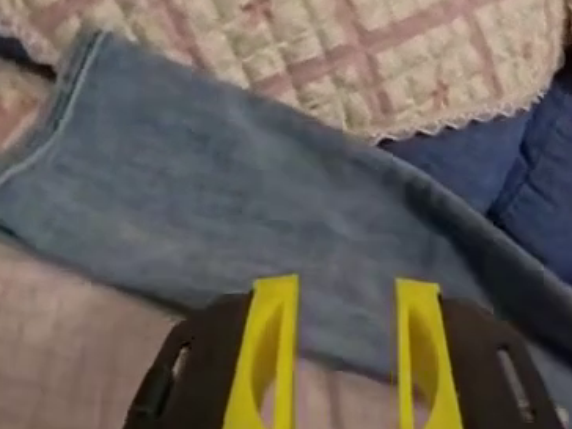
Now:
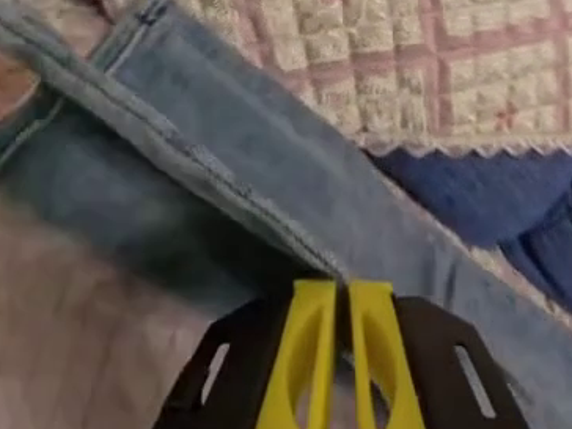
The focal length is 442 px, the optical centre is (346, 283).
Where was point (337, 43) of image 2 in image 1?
[271, 59]
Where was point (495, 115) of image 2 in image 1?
[430, 95]
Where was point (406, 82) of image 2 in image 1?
[341, 82]
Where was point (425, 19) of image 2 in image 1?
[344, 21]
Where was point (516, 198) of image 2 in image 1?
[472, 172]
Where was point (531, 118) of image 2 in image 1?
[464, 91]
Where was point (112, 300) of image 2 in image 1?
[103, 317]
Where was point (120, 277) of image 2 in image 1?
[109, 295]
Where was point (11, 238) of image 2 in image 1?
[1, 271]
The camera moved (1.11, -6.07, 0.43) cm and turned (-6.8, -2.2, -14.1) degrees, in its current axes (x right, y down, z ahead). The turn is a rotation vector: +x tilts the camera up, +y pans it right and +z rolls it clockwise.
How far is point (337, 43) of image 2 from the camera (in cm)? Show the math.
Same point in image 1: (271, 59)
Lens distortion: too large to triangulate
Depth by eye ≈ 39.6 cm
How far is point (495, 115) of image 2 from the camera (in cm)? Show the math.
Same point in image 1: (430, 95)
Lens distortion: too large to triangulate
Depth by eye ≈ 47.3 cm
